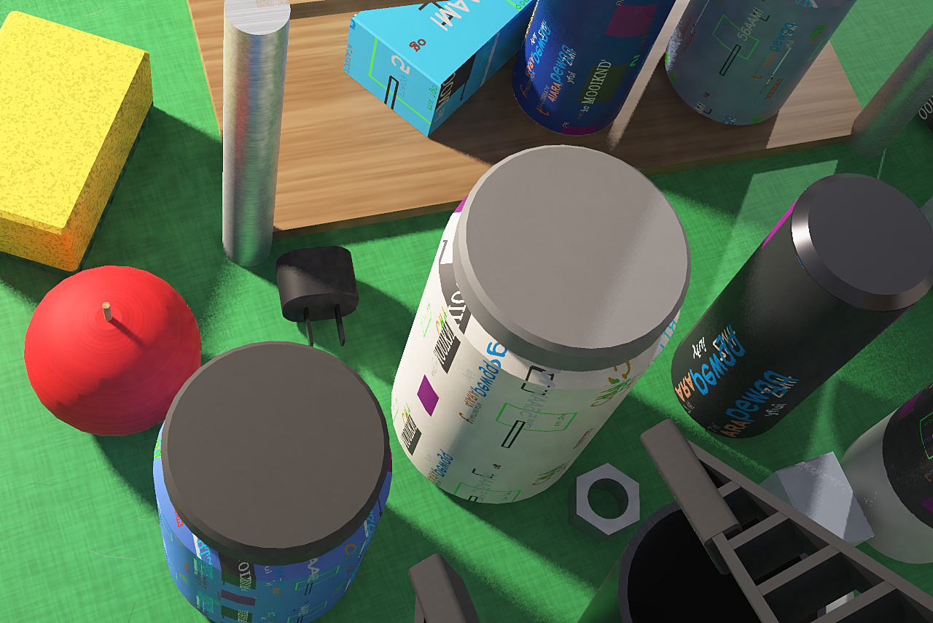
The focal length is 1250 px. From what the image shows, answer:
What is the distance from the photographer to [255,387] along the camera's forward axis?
384 mm

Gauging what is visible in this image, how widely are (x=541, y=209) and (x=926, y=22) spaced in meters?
0.364

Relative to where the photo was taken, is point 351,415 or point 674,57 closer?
point 351,415

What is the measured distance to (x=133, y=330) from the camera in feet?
1.439

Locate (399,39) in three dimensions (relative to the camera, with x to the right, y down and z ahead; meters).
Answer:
(-0.028, -0.115, 0.527)

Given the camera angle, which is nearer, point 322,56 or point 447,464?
point 447,464

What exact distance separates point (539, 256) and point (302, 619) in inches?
6.51

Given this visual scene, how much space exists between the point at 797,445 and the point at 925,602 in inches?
14.33

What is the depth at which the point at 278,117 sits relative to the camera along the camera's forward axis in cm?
43.2

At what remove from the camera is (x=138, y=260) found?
51.3cm

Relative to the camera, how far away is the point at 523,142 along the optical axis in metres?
0.563

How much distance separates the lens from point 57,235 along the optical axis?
47.2 centimetres

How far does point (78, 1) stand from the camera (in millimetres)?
562

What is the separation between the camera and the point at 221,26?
561 mm

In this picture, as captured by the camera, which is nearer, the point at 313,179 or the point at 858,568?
the point at 858,568

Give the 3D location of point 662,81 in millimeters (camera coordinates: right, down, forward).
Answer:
(93, -109, 592)

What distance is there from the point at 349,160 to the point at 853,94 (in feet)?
0.831
